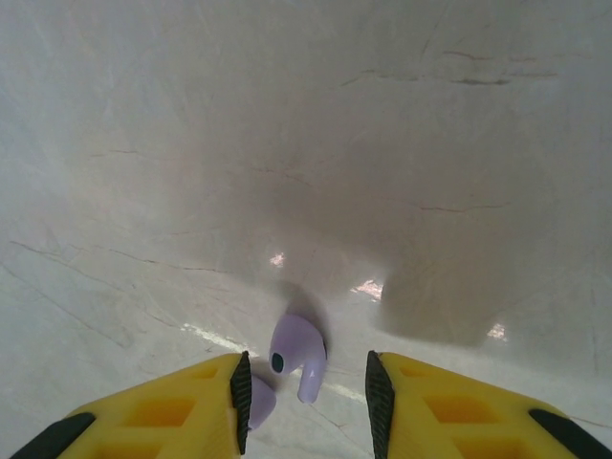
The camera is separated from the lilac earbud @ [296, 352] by 99 millimetres.
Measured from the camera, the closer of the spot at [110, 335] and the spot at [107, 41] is the spot at [107, 41].
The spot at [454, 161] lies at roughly 80 millimetres from the camera.
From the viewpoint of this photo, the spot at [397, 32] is 73 millimetres away.
